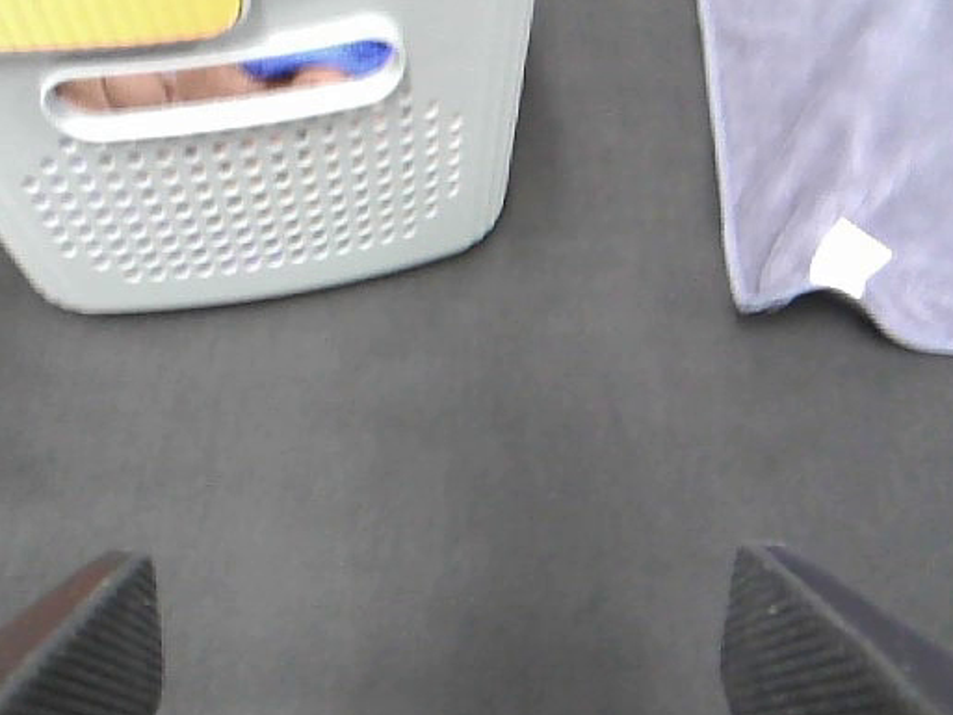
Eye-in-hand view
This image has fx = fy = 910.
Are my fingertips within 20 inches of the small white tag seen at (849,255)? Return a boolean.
true
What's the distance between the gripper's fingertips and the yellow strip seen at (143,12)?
22.1 centimeters
